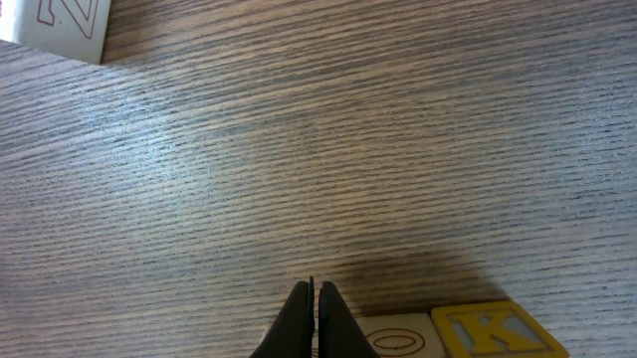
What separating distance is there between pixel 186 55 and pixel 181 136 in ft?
0.09

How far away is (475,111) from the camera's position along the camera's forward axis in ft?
0.34

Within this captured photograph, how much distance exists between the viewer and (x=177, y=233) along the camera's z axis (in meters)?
0.12

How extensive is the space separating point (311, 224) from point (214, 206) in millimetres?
35

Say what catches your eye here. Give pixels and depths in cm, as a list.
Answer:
- red letter (60, 24): 9.1 cm

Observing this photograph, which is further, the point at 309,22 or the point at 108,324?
the point at 108,324

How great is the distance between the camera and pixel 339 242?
0.375 feet

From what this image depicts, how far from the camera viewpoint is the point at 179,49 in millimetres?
108

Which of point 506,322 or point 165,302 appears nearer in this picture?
point 506,322

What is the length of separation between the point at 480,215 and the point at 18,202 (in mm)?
169

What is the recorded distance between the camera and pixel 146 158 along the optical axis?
0.12 metres

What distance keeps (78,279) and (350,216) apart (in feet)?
0.36

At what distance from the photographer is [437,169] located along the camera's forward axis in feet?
0.35

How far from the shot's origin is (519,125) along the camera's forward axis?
0.10 m

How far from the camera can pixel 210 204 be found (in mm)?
116

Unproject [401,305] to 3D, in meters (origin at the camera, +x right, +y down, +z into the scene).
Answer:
(0.031, 0.046, 0.116)

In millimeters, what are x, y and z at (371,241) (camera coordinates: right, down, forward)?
(20, 22, 113)
